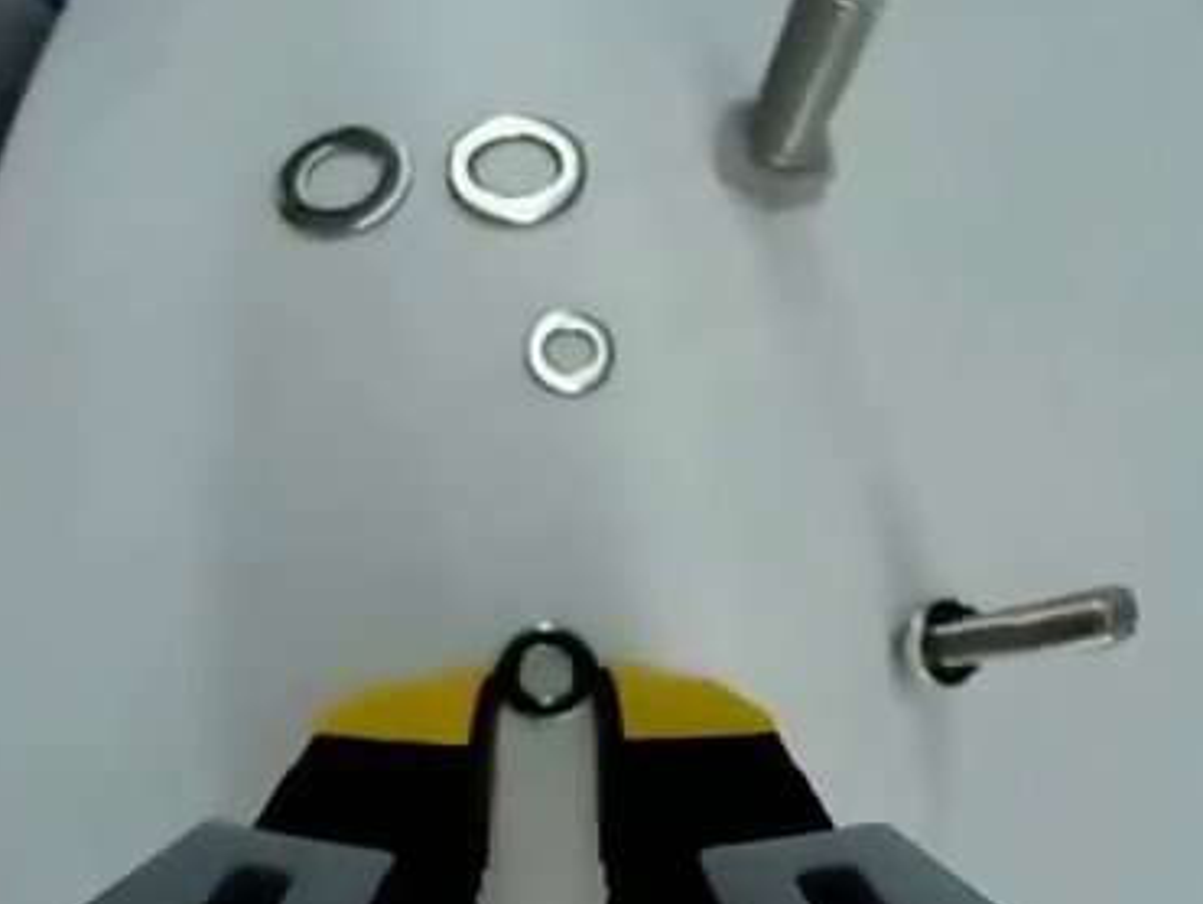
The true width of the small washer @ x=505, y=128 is 33mm.
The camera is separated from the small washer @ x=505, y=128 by 171mm.
